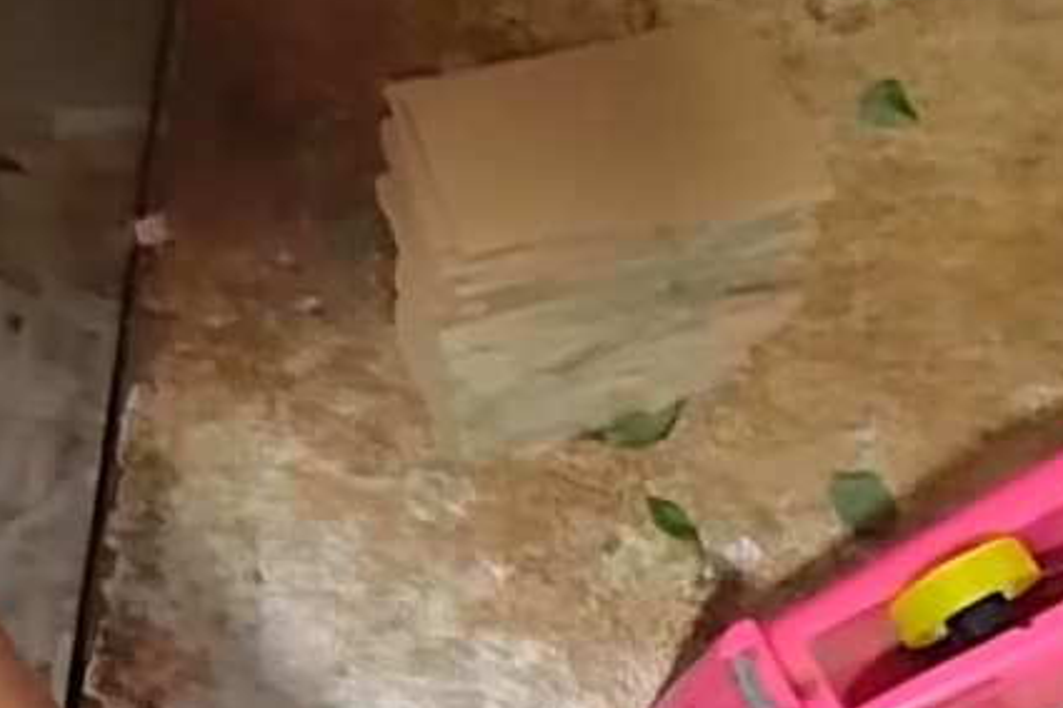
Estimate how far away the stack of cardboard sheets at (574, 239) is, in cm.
61.4
